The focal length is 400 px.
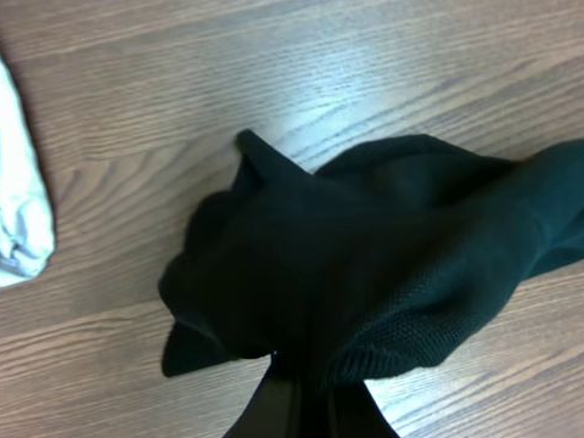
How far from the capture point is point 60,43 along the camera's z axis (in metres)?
0.321

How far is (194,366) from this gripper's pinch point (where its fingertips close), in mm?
301

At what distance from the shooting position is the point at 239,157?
13.36 inches

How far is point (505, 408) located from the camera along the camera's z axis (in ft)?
1.266

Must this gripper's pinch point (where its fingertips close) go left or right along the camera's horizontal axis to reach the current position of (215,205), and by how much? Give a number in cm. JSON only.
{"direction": "left", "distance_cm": 6.9}

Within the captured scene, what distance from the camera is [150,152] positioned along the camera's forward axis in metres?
0.336

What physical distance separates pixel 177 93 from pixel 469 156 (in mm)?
256

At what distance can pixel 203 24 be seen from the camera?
1.063ft

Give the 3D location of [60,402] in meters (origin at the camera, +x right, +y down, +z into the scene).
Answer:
(-0.206, 0.163, 0.362)

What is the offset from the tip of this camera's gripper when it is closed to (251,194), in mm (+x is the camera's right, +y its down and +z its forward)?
(-39, -55, 246)

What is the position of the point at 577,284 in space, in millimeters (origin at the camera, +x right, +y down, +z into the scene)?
(282, 64, 371)

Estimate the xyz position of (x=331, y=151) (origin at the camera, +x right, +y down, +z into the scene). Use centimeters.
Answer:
(3.5, -5.9, 34.2)

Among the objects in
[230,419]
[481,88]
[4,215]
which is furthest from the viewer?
[230,419]

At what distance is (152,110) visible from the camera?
33.1cm

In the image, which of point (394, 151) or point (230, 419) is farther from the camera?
point (230, 419)

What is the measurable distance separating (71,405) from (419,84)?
0.420m

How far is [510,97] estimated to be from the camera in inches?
13.49

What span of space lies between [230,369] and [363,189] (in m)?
0.203

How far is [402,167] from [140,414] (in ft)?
1.063

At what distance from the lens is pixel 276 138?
13.33 inches

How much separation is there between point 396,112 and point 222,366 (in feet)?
0.907

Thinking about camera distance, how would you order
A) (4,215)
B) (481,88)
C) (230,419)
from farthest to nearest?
(230,419), (481,88), (4,215)

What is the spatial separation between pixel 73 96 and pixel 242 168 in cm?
14.5

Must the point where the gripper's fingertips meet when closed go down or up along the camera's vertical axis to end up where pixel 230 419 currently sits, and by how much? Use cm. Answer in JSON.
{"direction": "down", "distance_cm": 15.4}

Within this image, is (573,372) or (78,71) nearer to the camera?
(78,71)

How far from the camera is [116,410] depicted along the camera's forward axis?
1.201ft
